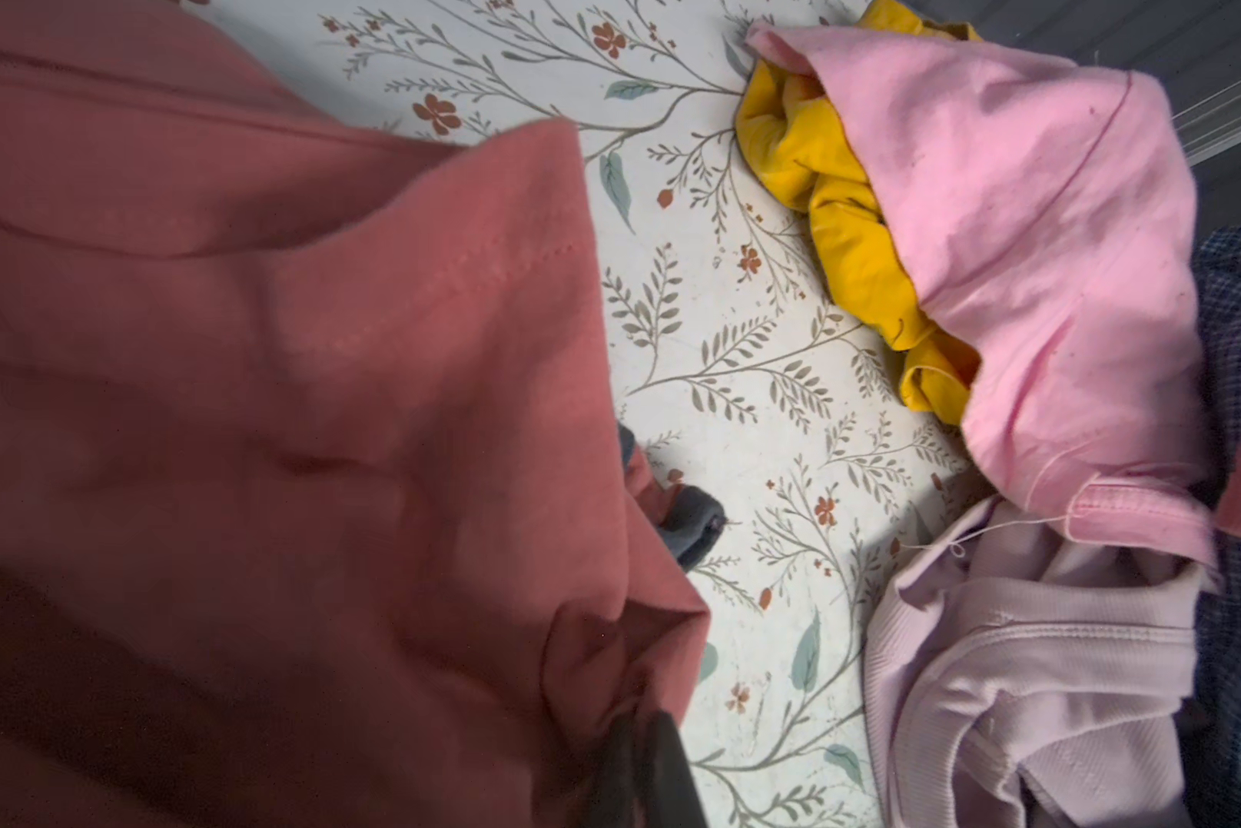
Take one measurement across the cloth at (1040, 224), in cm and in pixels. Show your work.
Real size: about 23.6 cm
Opposite edges: (942, 40), (1214, 548)
Size in pixels = sqrt((1214 - 942)^2 + (548 - 40)^2) = 576 px
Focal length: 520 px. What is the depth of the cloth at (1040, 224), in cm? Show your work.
Depth = focal length * real size / size in pixels = 520 * 23.6 / 576 = 21.3 cm
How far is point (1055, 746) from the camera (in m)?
0.21
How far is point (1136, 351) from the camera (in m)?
0.23
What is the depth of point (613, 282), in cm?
20.4
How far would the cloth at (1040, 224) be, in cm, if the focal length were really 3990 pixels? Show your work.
Depth = focal length * real size / size in pixels = 3990 * 23.6 / 576 = 163.5 cm
